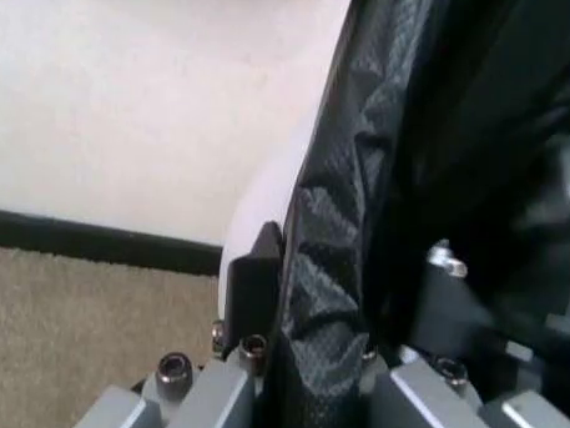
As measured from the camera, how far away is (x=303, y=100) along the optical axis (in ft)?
1.788

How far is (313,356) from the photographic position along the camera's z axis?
8.3 cm

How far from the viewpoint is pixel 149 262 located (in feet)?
2.037

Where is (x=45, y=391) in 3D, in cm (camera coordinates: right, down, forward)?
(-29.2, 16.2, 45.9)

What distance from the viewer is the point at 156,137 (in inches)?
20.09

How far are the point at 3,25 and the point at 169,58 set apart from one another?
165mm

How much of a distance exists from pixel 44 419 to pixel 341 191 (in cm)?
49.5

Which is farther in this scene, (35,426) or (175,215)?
(175,215)

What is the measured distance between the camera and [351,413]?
86 millimetres

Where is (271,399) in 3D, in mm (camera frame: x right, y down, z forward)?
(-3, 31, 88)

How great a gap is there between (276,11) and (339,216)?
416mm

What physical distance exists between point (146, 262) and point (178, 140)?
180 mm

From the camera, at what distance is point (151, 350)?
1.827ft

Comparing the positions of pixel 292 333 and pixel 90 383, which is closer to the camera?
pixel 292 333

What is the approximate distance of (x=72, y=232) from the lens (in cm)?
54.9

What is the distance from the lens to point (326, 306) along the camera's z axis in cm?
8.4

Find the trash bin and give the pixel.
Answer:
[257,200]

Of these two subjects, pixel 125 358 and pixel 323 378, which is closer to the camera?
pixel 323 378
